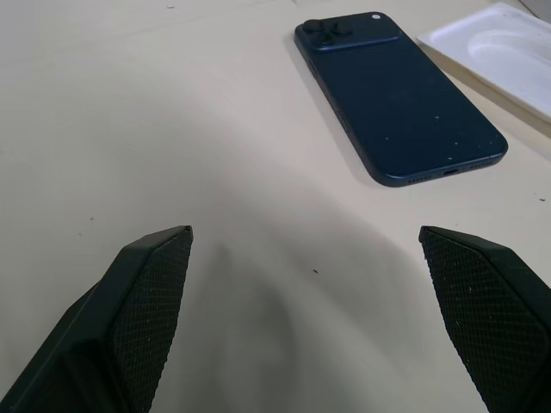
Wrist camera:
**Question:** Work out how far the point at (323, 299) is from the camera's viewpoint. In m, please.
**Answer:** about 0.128 meters

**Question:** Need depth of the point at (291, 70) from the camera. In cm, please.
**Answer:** about 21.4 centimeters

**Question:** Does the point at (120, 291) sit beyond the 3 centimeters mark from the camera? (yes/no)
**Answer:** yes

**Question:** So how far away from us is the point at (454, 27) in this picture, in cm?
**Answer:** about 23.1 centimeters

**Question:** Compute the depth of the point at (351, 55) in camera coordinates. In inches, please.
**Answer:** about 8.1 inches

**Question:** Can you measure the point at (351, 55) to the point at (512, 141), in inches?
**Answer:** about 4.0 inches

